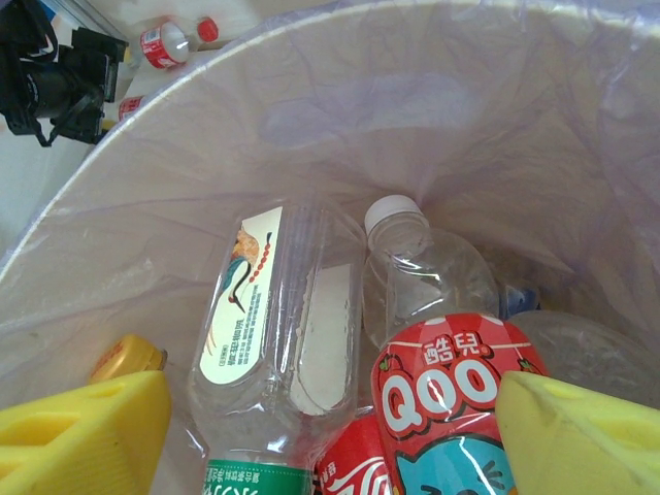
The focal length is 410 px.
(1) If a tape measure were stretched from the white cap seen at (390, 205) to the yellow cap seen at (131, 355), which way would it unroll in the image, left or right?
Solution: Left.
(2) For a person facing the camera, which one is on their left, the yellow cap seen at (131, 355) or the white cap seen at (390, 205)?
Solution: The white cap.
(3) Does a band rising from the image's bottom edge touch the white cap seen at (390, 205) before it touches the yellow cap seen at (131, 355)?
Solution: No.
